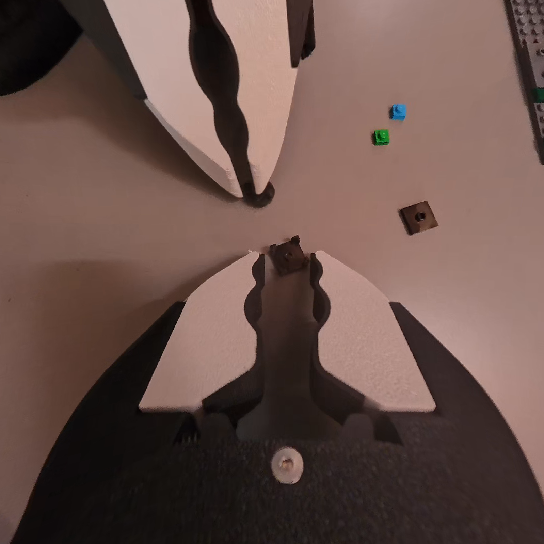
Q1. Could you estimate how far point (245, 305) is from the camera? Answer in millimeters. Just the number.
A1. 94

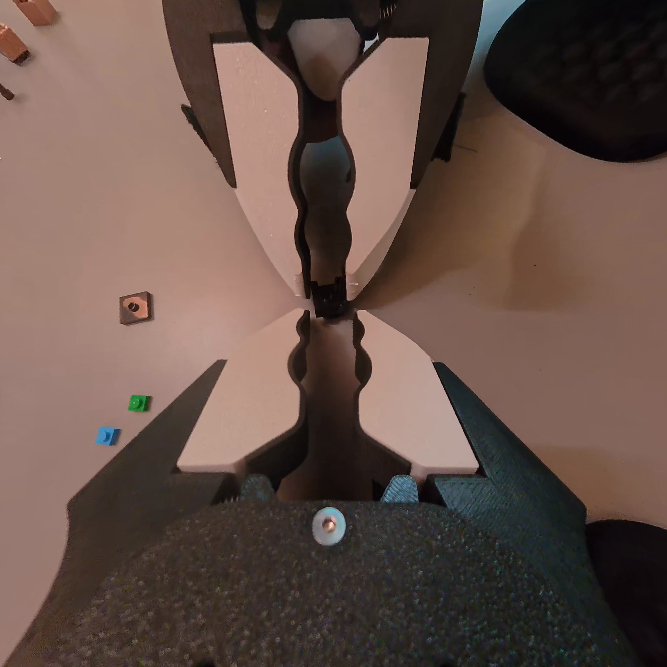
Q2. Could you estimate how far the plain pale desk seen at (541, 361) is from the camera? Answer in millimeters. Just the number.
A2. 136

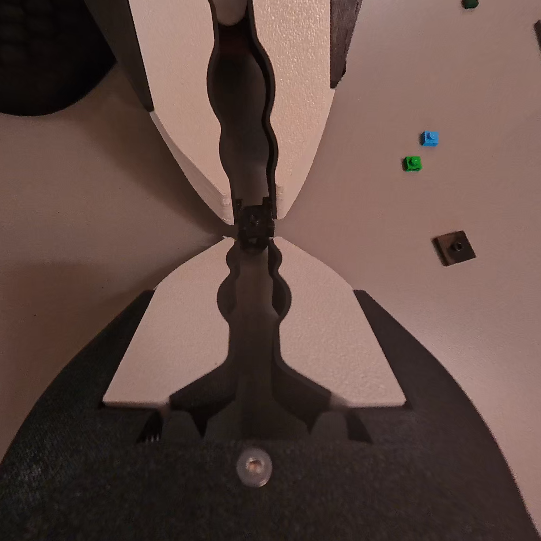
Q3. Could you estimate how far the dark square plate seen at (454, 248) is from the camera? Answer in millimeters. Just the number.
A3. 161

